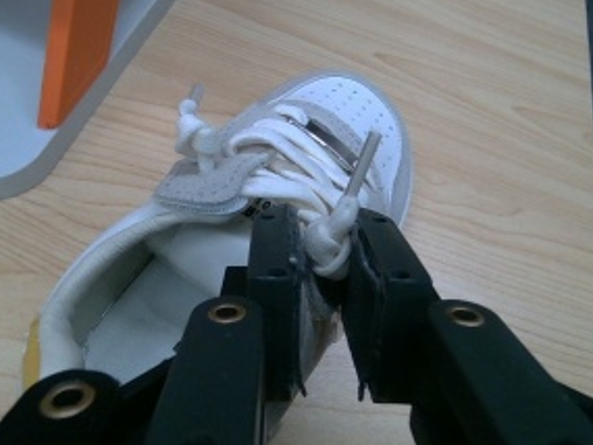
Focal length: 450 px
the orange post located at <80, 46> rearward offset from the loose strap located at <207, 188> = 5.2 centimeters
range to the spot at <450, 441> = 6.7 centimeters
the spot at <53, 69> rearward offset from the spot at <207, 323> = 8.2 centimeters
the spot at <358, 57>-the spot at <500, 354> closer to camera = the spot at <500, 354>
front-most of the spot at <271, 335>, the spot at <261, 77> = the spot at <271, 335>
